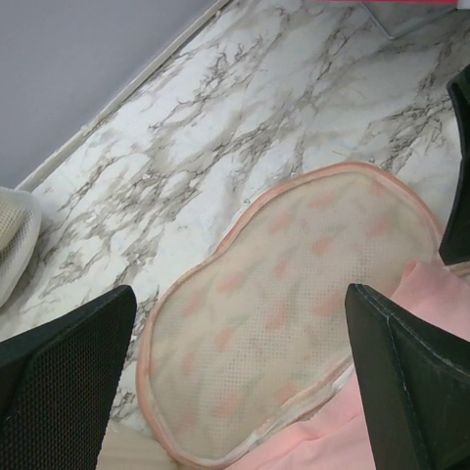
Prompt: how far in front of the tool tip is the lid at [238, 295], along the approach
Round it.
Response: 6 inches in the pointing direction.

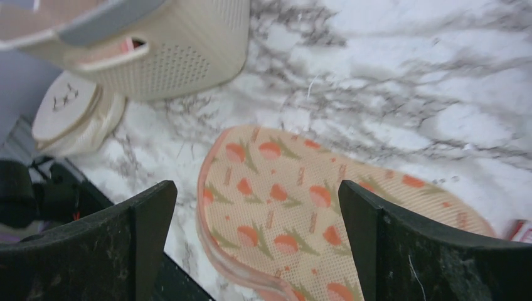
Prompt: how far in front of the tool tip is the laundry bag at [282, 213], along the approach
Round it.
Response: 3 inches in the pointing direction.

